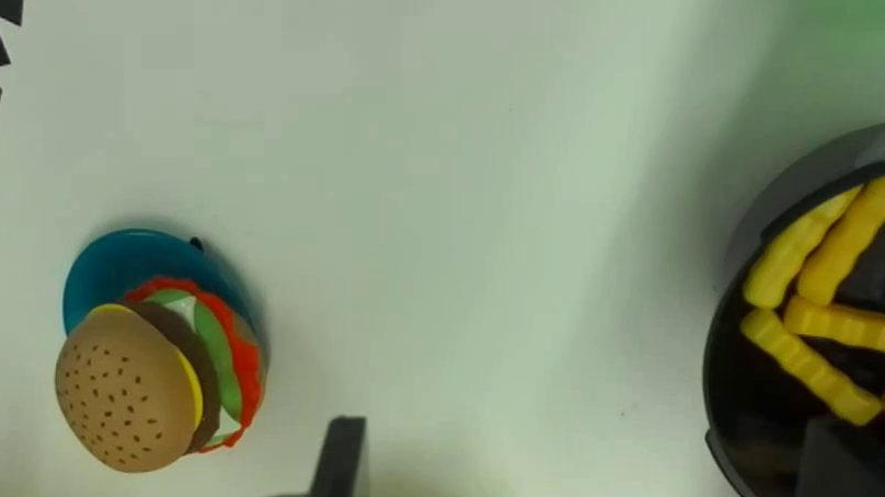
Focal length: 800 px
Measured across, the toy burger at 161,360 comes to 7.8 centimetres.
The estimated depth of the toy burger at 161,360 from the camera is 29.6 centimetres.
